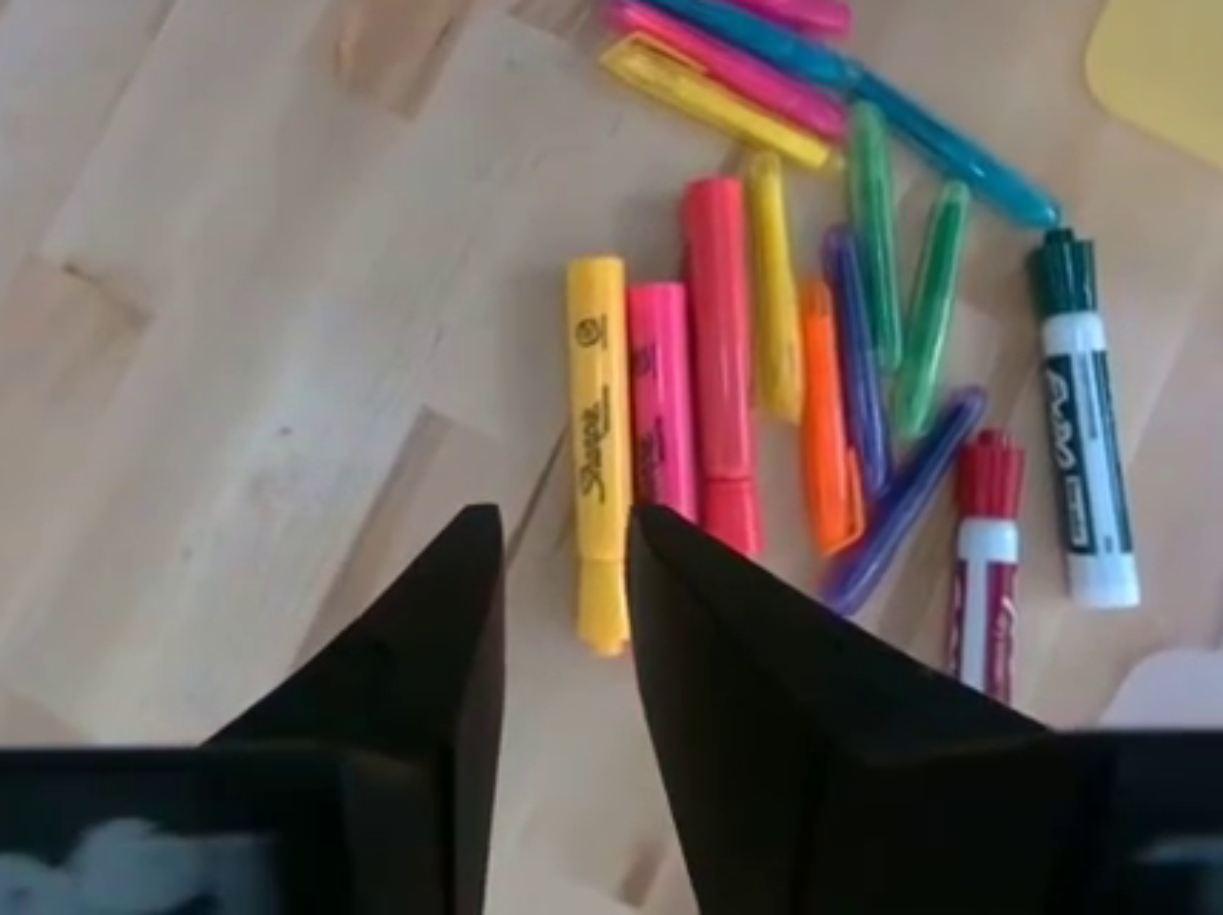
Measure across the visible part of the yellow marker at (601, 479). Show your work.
Physical size ~ 12.0 cm
Edges: (595, 257), (607, 653)
Apparent size = sqrt((607 - 595)**2 + (653 - 257)**2) = 396 px
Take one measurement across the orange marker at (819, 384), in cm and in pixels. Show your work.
Physical size ~ 8.6 cm
Edges: (807, 281), (840, 549)
Apparent size = sqrt((840 - 807)**2 + (549 - 281)**2) = 270 px
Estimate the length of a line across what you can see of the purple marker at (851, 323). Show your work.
Physical size ~ 8.8 cm
Edges: (836, 226), (878, 494)
Apparent size = sqrt((878 - 836)**2 + (494 - 226)**2) = 271 px
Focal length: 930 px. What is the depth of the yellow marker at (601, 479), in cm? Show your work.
Depth = focal length * physical size / apparent size = 930 * 12.0 / 396 = 28.2 cm
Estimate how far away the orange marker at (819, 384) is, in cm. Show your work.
Depth = focal length * physical size / apparent size = 930 * 8.6 / 270 = 29.6 cm
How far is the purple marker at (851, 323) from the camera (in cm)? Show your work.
Depth = focal length * physical size / apparent size = 930 * 8.8 / 271 = 30.2 cm
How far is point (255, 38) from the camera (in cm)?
29.8
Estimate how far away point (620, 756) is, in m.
0.288
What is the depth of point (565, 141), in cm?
30.2
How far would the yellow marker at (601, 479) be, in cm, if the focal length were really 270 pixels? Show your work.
Depth = focal length * physical size / apparent size = 270 * 12.0 / 396 = 8.2 cm
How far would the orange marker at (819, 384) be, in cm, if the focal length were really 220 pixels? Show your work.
Depth = focal length * physical size / apparent size = 220 * 8.6 / 270 = 7.0 cm
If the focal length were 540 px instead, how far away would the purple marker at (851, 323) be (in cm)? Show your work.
Depth = focal length * physical size / apparent size = 540 * 8.8 / 271 = 17.5 cm
